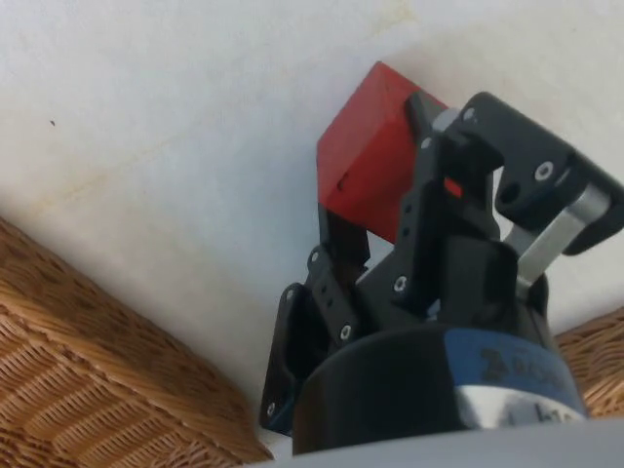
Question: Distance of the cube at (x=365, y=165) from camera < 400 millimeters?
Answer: yes

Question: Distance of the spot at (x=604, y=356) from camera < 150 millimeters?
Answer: no

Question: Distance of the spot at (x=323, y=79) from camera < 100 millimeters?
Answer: no

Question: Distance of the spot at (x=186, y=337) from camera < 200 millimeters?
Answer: no

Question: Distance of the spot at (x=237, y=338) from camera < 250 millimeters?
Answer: no

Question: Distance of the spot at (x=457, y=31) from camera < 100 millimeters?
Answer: no

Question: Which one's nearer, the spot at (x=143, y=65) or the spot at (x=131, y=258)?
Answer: the spot at (x=143, y=65)

